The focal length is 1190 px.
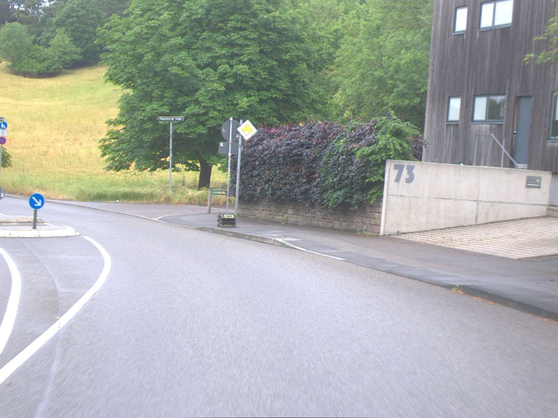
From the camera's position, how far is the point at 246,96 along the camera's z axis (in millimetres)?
54849

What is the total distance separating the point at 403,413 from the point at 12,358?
12.8 ft

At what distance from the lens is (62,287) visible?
17539 mm

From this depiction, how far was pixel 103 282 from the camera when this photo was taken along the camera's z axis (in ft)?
59.9

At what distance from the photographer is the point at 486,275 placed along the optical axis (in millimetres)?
19724

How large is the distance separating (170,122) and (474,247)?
31.5 meters

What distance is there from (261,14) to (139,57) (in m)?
6.02

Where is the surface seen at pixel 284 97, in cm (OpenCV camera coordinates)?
(25, -518, 5559)

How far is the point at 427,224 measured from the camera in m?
29.0

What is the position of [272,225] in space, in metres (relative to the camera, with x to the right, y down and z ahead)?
(-0.18, 0.48, 34.40)

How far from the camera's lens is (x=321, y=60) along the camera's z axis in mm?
57016

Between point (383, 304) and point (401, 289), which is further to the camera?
point (401, 289)

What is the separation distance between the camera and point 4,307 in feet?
47.9

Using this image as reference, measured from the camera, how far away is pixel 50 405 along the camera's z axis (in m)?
8.36

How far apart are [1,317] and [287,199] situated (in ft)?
73.0

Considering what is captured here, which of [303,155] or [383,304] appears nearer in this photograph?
[383,304]

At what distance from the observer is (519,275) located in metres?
19.4

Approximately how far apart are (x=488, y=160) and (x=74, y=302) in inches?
899

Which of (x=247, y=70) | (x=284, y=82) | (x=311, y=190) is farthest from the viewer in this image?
(x=284, y=82)

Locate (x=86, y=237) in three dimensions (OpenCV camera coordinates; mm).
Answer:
(-4909, 715, 30445)

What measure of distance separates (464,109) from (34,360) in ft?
95.5

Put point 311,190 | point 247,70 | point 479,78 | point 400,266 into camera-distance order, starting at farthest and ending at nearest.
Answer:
point 247,70 > point 479,78 > point 311,190 > point 400,266
